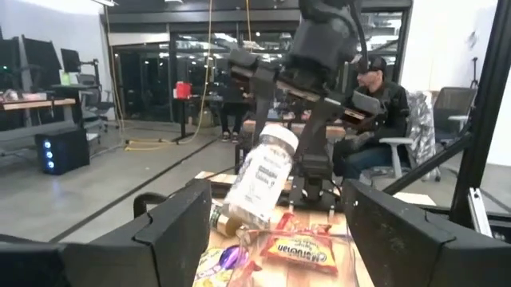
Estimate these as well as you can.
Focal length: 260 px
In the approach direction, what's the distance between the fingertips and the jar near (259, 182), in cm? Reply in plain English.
Ignoring sideways offset, the jar near (259, 182) is ahead of the fingertips along the tool axis by 13.8 cm.
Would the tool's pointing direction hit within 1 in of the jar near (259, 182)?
No.
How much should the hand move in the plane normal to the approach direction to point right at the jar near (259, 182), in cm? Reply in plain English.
The in-plane displacement from the gripper axis to the jar near (259, 182) amounts to 0.8 cm to the left and 7.0 cm down.
